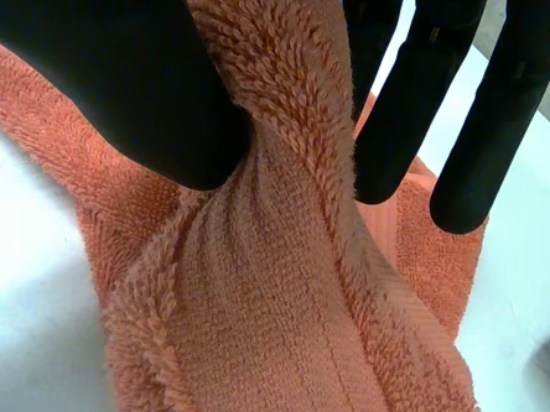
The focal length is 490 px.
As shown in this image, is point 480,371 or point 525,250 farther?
point 525,250

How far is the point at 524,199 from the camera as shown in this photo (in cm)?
39.8

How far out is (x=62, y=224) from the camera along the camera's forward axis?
173 millimetres

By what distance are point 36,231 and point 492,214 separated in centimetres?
30.3

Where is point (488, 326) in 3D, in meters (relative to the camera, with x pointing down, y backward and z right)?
(0.068, -0.266, 0.121)

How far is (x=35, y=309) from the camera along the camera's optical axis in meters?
0.153

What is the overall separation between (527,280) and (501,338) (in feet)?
0.236

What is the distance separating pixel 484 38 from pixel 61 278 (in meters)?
0.581

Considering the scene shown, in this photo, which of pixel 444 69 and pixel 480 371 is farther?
pixel 480 371

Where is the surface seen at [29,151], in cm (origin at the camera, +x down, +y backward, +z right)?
(-1.9, -17.6, -8.6)

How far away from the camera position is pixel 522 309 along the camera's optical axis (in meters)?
0.292

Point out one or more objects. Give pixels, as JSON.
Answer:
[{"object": "towel", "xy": [288, 356]}]

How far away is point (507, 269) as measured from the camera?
1.030 feet

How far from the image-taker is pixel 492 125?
0.116 m

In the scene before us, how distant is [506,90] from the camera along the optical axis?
114 mm

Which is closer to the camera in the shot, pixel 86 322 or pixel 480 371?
pixel 86 322

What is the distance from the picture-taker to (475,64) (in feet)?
1.810

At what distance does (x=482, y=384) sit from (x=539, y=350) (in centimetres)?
6.6
